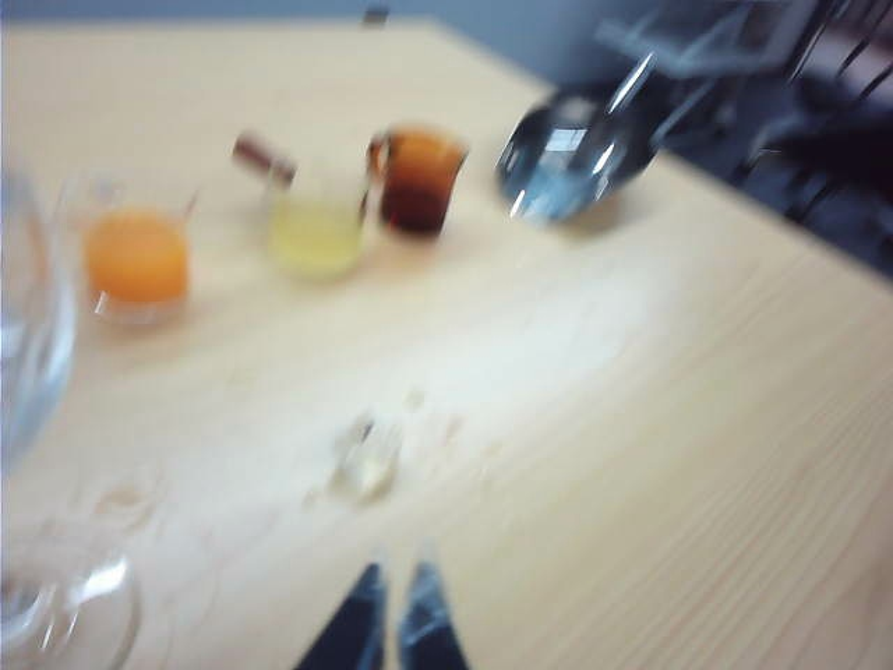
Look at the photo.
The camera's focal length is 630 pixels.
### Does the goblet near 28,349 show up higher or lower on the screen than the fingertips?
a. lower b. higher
b

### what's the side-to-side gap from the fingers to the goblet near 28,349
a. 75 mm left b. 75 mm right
a

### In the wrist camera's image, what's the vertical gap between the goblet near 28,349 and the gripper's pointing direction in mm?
17 mm up

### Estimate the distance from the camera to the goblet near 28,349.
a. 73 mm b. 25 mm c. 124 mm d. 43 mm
c

